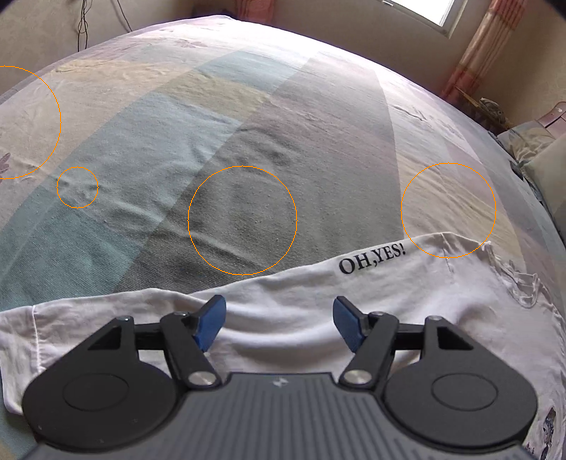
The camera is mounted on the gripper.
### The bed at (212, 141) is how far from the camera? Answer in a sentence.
The z-distance from the camera to the bed at (212, 141) is 12.1 inches.

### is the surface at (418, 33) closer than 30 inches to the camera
No

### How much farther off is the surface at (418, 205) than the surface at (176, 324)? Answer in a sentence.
The additional distance from the camera to the surface at (418, 205), beyond the surface at (176, 324), is 9.9 inches.

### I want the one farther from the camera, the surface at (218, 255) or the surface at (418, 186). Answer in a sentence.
In this photo, of the surface at (218, 255) and the surface at (418, 186), the more distant one is the surface at (418, 186).

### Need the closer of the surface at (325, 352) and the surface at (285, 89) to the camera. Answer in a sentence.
Between the surface at (285, 89) and the surface at (325, 352), the nearer to the camera turns out to be the surface at (325, 352).

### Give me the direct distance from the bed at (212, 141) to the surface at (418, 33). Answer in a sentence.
The estimated distance from the surface at (418, 33) to the bed at (212, 141) is 91.7 inches.

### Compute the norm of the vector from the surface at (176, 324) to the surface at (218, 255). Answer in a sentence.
The surface at (218, 255) lies at a distance from the surface at (176, 324) of about 5.2 inches.

